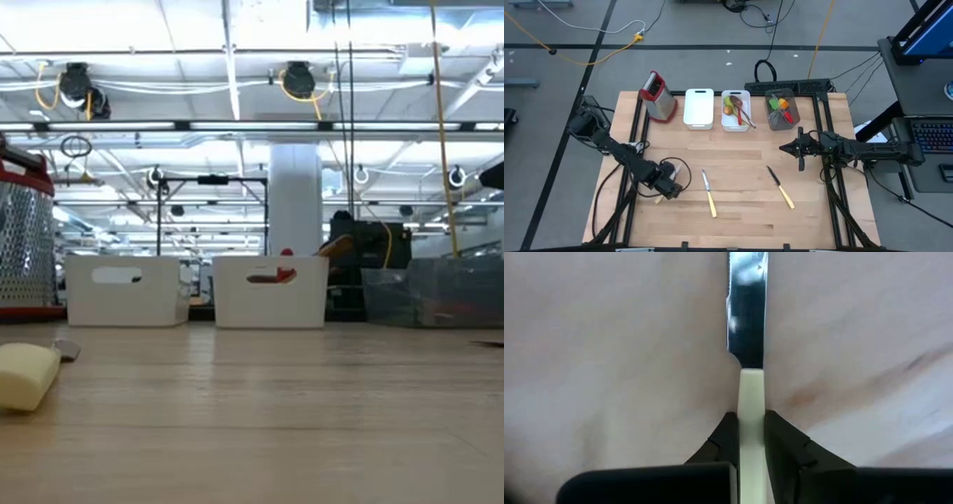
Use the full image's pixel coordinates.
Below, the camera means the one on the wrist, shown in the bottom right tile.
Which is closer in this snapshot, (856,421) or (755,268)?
(755,268)

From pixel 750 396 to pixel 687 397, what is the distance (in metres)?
0.032

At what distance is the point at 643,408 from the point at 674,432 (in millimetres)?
21

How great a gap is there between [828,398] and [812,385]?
0.012 metres

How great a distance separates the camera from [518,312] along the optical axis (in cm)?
9.6

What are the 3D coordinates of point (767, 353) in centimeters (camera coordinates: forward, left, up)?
(10.8, -1.8, 1.3)

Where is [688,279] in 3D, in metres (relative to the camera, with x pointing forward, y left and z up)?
(0.095, 0.018, 0.043)

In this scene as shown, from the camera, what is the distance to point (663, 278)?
0.095 meters

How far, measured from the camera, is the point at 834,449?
0.130 m

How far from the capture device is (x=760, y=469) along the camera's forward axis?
0.111 meters

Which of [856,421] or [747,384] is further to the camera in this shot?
[856,421]

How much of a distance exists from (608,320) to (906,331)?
0.138 meters

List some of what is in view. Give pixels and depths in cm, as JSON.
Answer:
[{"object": "steel blade", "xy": [746, 315], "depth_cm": 9.7}]

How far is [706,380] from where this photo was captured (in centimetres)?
11.2

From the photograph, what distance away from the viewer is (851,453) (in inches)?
5.18

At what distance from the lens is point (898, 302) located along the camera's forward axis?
103 millimetres

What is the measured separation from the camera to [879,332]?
108 millimetres
